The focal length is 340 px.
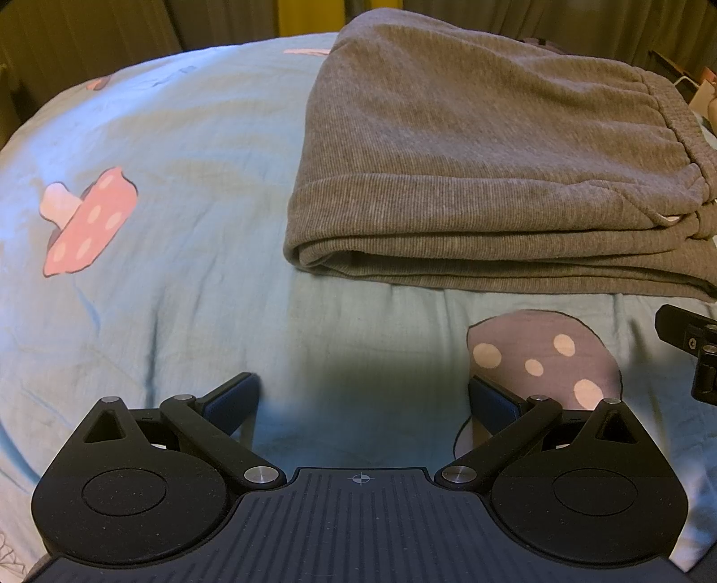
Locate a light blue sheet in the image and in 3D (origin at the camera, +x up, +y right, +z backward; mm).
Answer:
(179, 233), at (40, -113, -191)

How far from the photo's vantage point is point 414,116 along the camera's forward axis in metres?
0.176

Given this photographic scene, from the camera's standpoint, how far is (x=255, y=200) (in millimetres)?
202

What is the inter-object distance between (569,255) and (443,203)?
0.245 feet

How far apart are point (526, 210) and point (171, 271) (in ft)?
0.631

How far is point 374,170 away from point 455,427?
0.126 meters

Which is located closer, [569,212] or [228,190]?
[569,212]

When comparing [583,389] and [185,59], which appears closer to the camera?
[583,389]

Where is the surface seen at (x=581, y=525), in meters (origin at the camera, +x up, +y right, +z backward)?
(-0.039, 0.038, -0.038)

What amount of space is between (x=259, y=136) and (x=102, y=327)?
176 mm

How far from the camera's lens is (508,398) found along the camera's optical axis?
0.373 feet

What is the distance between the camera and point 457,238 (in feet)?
0.478

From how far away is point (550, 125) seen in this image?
19.2 centimetres

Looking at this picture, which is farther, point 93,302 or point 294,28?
point 294,28

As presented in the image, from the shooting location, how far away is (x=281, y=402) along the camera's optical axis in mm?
152

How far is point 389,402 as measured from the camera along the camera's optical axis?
0.504 feet

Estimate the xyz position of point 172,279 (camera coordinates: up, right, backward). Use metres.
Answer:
(0.010, -0.108, -0.175)

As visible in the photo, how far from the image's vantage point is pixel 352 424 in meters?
0.148
